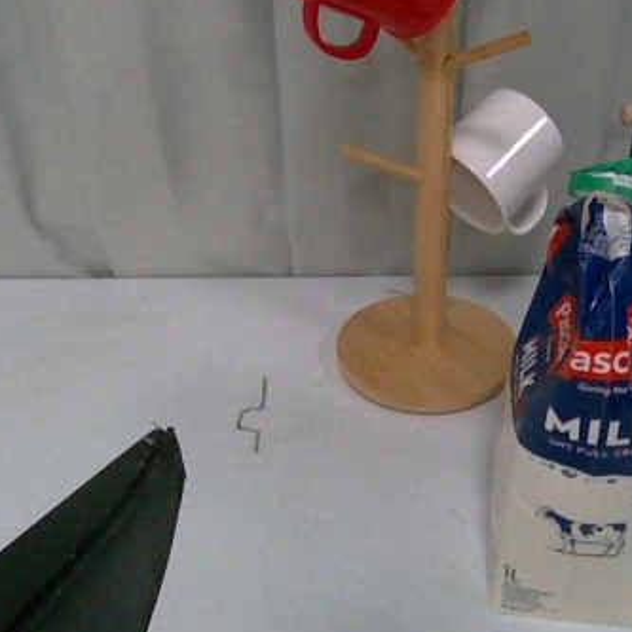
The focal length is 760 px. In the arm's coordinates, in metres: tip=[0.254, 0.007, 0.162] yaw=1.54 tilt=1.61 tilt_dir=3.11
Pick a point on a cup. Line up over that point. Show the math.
Cup: at (505, 143)
Going straight down, the gripper lands: below the picture
Gap right in the picture ≈ 0.055 m
Gap up in the picture ≈ 0.375 m
Picture right, in the arm's axes = (cos(yaw), sin(yaw)) = (cos(1.54), sin(1.54)) = (0.031, 1.000)
Picture up, in the arm's axes = (-sin(yaw), cos(yaw)) = (-1.000, 0.031)
Move = gap right · picture right + gap up · picture up = 0.055 · (0.031, 1.000) + 0.375 · (-1.000, 0.031) = (-0.373, 0.067) m
Target = tip + move = (0.254, 0.007) + (-0.373, 0.067) = (-0.119, 0.074) m
Distance to move = √((-0.373)² + 0.067²) = 0.379 m
Lined up before moving (within 0.02 m)? 0.379 ≥ 0.02, so no
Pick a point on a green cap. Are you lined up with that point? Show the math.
Green cap: at (613, 175)
Going straight down, the gripper lands: below the picture
Gap right in the picture ≈ 0.072 m
Gap up in the picture ≈ 0.198 m
Picture right, in the arm's axes = (cos(yaw), sin(yaw)) = (cos(1.54), sin(1.54)) = (0.031, 1.000)
Picture up, in the arm's axes = (-sin(yaw), cos(yaw)) = (-1.000, 0.031)
Move = gap right · picture right + gap up · picture up = 0.072 · (0.031, 1.000) + 0.198 · (-1.000, 0.031) = (-0.196, 0.078) m
Target = tip + move = (0.254, 0.007) + (-0.196, 0.078) = (0.058, 0.085) m
Distance to move = √((-0.196)² + 0.078²) = 0.211 m
Lined up (within 0.02 m)? 0.211 ≥ 0.02, so no
